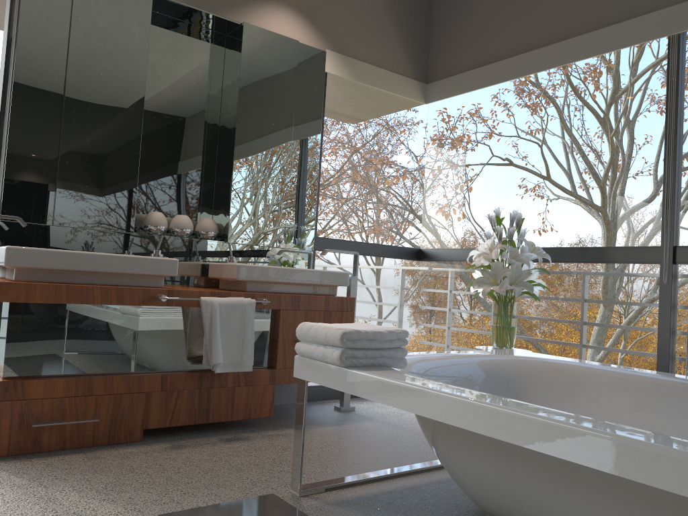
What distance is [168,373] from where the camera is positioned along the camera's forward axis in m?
2.84

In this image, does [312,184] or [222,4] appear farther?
[312,184]

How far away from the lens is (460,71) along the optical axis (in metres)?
4.28

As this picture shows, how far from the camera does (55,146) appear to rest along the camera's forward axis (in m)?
2.96

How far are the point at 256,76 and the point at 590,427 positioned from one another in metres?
2.93

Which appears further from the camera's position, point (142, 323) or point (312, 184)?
point (312, 184)

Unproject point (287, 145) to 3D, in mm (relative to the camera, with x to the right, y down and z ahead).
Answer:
(-357, -670, 3748)

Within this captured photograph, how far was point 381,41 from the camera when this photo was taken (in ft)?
14.0

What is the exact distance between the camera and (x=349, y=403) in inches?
146

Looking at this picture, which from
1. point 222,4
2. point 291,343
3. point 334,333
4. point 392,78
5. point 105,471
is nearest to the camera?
point 334,333

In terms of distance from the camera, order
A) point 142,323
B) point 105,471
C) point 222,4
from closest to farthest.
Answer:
point 105,471, point 142,323, point 222,4

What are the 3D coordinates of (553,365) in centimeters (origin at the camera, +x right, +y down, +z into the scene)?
(93, 50, 264)

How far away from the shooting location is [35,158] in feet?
9.53

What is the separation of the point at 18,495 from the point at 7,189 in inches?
57.9

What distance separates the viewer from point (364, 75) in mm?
4155

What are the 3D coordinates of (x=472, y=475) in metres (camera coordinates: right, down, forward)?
(0.41, 0.72, 1.91)

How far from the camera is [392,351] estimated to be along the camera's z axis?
2.12 meters

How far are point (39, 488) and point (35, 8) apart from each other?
222cm

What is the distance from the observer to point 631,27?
327 cm

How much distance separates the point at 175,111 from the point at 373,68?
1.46 meters

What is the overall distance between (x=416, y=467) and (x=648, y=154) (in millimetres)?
3767

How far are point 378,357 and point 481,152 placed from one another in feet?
16.0

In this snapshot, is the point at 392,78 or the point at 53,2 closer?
the point at 53,2
